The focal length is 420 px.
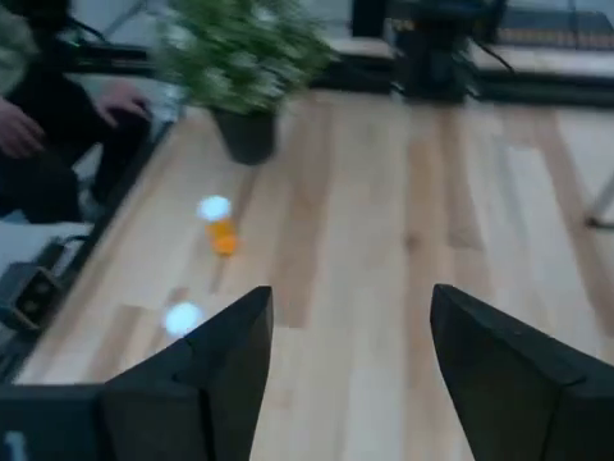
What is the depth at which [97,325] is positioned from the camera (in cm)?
37.9

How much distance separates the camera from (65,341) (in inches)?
14.54

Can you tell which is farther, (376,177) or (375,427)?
(376,177)

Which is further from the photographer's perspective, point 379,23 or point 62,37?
point 379,23

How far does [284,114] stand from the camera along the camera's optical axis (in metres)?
0.602

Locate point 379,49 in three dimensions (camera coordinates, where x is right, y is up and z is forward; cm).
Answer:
(12.6, 31.5, 72.1)

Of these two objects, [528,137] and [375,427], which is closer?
[375,427]

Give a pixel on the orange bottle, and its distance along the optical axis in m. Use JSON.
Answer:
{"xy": [220, 224], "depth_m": 0.399}

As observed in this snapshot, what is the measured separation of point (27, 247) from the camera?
66.9cm

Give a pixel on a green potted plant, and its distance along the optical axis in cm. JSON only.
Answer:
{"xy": [242, 58], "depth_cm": 39.0}

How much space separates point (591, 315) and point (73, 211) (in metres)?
1.202

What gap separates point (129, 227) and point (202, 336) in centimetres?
42.6

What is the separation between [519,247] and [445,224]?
0.078m

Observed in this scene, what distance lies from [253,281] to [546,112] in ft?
1.612

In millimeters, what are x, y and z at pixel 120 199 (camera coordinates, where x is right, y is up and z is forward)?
(-219, 37, 491)

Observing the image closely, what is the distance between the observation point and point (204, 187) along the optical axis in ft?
1.648

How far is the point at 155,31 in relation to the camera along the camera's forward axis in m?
0.400

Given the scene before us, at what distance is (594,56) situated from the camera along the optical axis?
2.264 ft

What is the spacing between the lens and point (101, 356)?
14.14 inches
